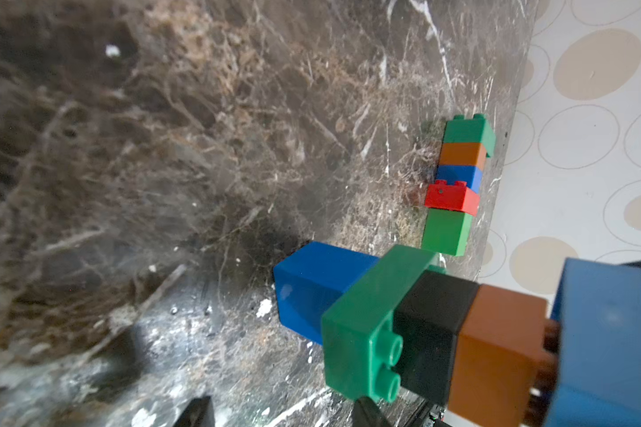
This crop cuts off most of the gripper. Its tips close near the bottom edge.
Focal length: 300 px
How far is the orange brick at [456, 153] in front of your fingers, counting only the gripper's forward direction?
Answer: Projected onto the approach axis, the distance from the fingertips to the orange brick at [456, 153] comes to 21.9 centimetres.
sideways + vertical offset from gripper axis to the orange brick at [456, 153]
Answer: To center the orange brick at [456, 153] on the tool axis, the gripper moves 16.4 centimetres to the right and 3.5 centimetres up.
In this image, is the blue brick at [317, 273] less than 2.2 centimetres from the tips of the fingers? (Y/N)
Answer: N
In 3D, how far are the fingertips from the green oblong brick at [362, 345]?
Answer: Right now, the green oblong brick at [362, 345] is 3.3 centimetres from the gripper tips.
